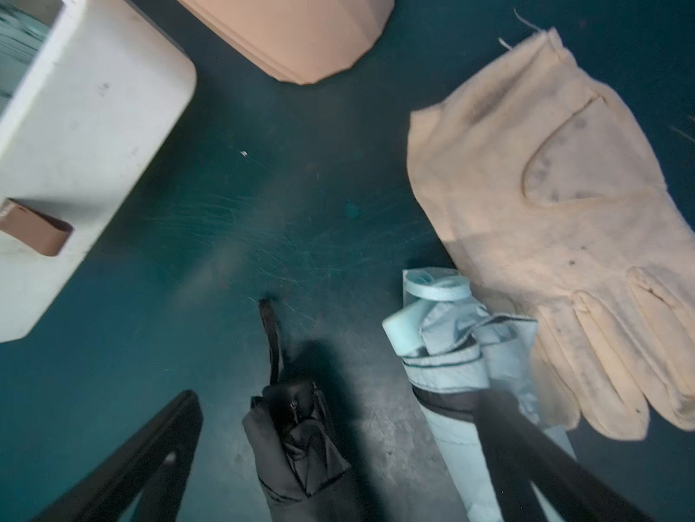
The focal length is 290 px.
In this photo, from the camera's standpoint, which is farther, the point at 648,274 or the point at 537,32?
the point at 537,32

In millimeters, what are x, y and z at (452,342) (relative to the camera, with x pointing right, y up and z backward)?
(64, -46, -185)

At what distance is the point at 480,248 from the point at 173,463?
0.213 meters

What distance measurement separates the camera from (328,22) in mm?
199

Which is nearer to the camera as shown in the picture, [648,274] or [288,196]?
[648,274]

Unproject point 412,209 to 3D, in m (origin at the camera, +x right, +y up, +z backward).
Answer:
(0.052, 0.040, -0.241)

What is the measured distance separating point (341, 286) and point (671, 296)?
21.7cm

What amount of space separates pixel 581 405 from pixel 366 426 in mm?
147

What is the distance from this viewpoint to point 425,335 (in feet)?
0.619

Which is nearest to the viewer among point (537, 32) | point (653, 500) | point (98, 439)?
point (653, 500)

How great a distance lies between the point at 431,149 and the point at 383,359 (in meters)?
0.158

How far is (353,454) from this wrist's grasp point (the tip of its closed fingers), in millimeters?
174

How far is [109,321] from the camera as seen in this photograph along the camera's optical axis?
0.311 m

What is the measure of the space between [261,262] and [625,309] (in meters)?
0.272

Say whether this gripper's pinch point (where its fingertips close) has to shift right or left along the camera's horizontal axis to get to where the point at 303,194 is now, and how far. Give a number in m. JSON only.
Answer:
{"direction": "left", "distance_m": 0.040}

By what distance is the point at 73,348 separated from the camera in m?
0.322

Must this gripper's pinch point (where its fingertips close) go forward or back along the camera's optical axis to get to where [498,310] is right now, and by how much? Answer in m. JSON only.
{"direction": "forward", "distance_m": 0.121}

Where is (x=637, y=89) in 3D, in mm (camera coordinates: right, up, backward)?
(201, 111, -209)

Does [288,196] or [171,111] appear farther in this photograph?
[288,196]

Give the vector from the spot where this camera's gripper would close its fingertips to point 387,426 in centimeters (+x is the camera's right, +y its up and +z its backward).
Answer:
(3.0, -7.3, -13.9)

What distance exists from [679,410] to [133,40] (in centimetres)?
39.7

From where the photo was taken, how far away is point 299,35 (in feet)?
0.654

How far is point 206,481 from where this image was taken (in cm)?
27.1

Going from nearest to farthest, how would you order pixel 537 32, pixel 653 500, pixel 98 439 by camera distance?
1. pixel 653 500
2. pixel 537 32
3. pixel 98 439

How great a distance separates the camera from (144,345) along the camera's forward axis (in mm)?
298

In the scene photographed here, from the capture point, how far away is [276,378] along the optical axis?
0.828 ft

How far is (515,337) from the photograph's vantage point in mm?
190
